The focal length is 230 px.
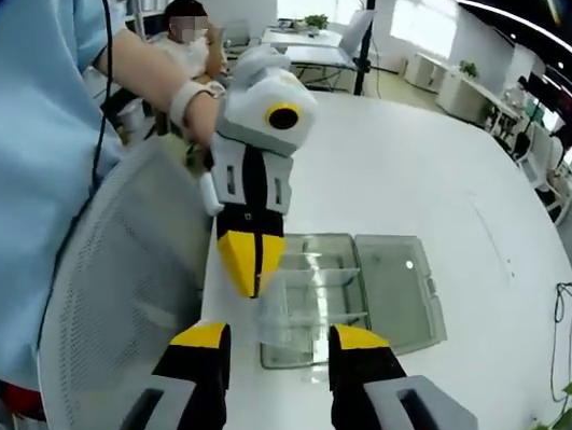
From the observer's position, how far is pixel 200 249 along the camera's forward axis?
0.337 m

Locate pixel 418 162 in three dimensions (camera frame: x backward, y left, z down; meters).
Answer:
(-0.481, -0.324, -0.132)

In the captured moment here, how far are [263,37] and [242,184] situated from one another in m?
2.665

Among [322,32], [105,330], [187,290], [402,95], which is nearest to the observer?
[105,330]

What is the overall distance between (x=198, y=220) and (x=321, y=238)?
0.190 m

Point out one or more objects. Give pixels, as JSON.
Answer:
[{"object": "divider", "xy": [280, 308]}]

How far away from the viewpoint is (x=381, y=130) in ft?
1.830

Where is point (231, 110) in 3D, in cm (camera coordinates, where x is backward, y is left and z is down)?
(-15.6, 4.1, -7.9)

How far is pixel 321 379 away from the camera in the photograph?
210mm

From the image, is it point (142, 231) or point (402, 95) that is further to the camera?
point (402, 95)

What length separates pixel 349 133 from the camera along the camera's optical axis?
0.533 metres

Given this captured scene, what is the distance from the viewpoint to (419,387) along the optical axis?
1.80 inches

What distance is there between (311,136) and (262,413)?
0.527m

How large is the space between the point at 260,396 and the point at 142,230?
251 mm

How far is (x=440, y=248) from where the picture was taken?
12.91 inches

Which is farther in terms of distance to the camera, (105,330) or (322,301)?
(322,301)

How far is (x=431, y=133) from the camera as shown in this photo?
60.0 cm

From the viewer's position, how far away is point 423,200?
39.7 cm
